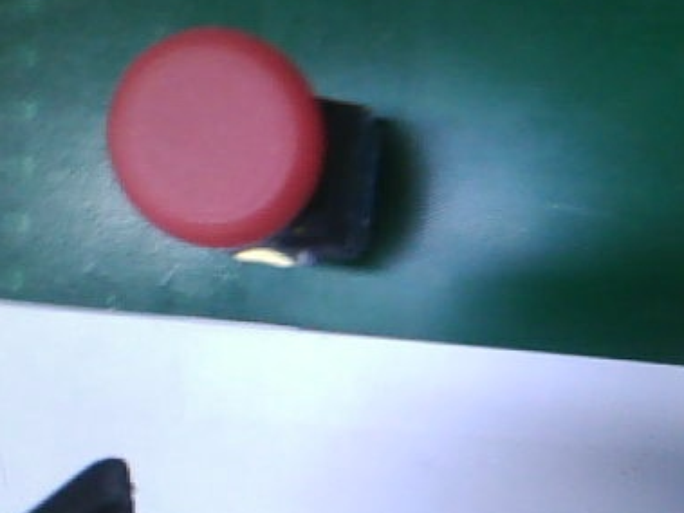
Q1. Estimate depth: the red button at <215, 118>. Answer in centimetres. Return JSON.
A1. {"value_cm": 14.9}

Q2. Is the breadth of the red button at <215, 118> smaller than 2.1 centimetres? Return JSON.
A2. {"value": false}

